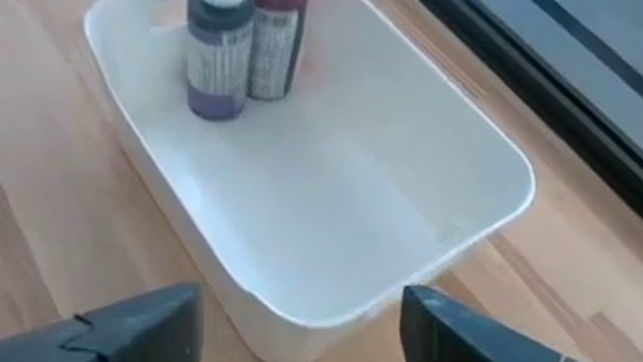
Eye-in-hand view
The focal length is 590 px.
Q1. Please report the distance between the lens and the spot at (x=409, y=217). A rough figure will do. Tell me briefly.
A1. Looks like 335 mm.

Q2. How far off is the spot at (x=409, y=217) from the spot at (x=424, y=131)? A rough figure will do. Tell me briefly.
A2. Best guess: 50 mm.

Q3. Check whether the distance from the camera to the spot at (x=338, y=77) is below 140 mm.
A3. No.

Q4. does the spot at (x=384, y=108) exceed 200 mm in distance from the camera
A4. Yes.

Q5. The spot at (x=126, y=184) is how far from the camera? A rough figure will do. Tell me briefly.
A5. Roughly 318 mm from the viewpoint.

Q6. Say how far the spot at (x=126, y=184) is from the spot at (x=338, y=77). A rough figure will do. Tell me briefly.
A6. The distance is about 136 mm.

